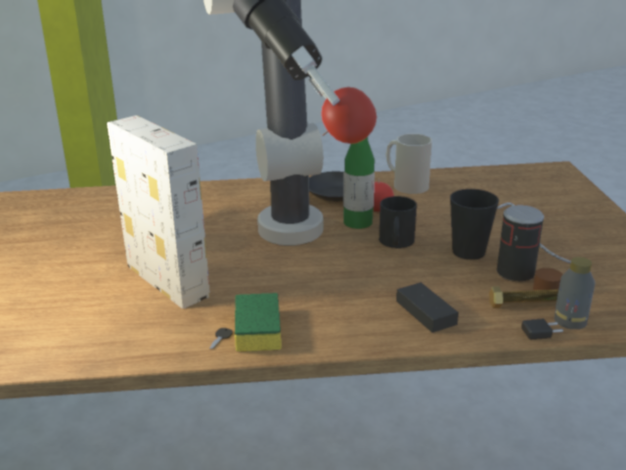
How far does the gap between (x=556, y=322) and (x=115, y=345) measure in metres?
0.70

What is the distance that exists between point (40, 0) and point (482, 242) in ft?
4.58

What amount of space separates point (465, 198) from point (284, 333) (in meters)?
0.46

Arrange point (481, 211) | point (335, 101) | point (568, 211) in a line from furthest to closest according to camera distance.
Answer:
1. point (568, 211)
2. point (481, 211)
3. point (335, 101)

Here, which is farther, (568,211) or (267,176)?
(568,211)

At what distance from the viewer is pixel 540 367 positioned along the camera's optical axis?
222.9 cm

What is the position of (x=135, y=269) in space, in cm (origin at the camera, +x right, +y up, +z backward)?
(-32.6, -6.4, -135.4)

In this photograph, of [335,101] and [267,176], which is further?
[267,176]

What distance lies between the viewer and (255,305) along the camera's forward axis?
46.95 inches

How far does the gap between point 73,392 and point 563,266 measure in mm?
873

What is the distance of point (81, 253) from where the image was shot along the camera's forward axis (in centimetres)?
142.4

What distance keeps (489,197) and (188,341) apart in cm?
61.4

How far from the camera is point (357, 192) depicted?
4.816ft

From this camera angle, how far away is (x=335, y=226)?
4.972 feet

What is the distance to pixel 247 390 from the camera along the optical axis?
2136 millimetres

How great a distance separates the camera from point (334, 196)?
1.58 metres

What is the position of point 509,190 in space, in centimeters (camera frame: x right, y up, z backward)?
(43.1, 9.8, -166.3)

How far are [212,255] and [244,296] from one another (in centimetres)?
22.1

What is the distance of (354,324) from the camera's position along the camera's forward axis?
121.1 centimetres

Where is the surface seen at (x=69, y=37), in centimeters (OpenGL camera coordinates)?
(-68.4, 55.5, -206.8)

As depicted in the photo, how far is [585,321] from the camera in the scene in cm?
119.7

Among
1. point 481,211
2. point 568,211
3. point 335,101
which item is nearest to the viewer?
point 335,101

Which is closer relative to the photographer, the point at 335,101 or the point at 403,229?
the point at 335,101
